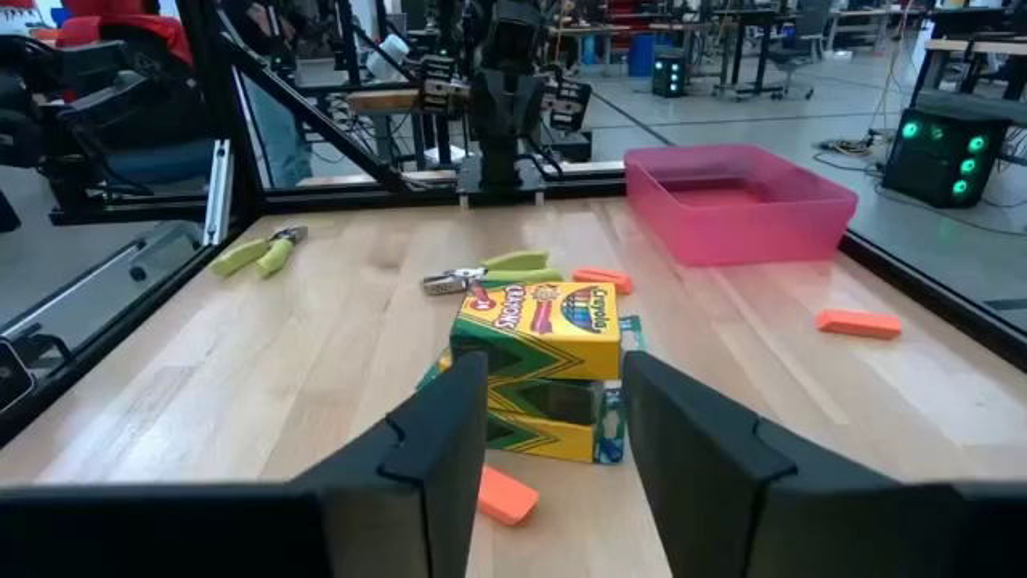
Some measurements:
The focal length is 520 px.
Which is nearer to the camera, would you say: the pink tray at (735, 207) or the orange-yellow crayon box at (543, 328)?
the orange-yellow crayon box
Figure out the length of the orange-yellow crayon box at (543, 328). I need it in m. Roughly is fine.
0.09 m
